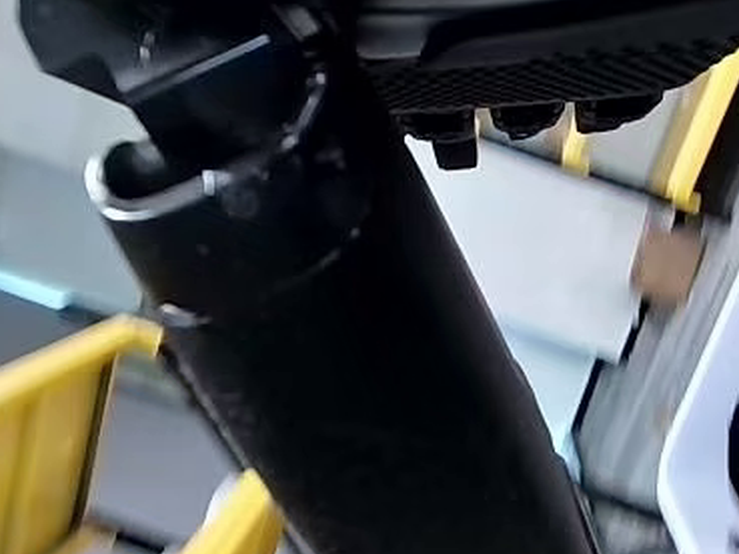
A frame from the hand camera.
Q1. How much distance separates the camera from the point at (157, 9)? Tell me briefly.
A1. The point at (157, 9) is at a depth of 67 millimeters.

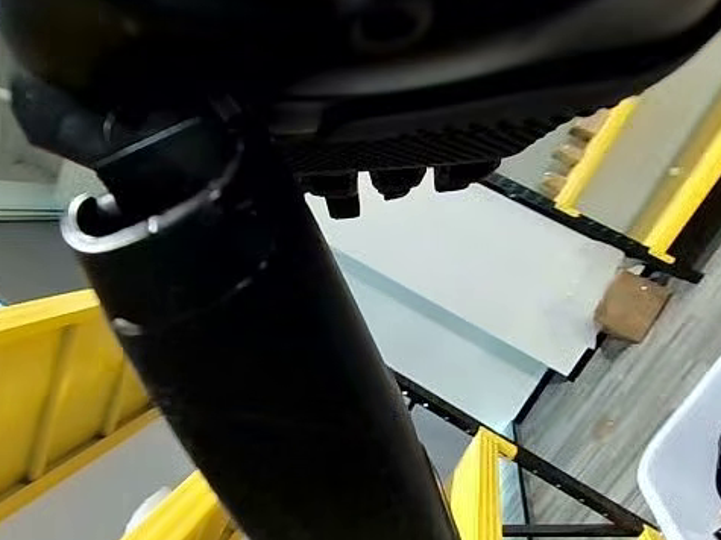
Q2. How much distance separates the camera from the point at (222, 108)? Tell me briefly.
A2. The point at (222, 108) is at a depth of 63 millimeters.

